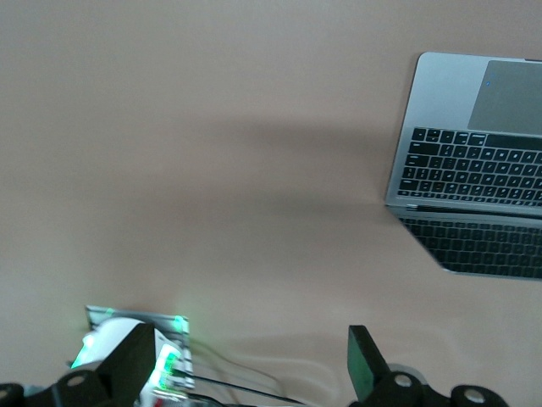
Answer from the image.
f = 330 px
Q: Could you estimate how far the laptop is from the gripper's fingertips in each direction? Please give signed x, y, z in centimetres, where the axes are x right, y down, z forward.
A: (28.7, -9.5, 30.4)
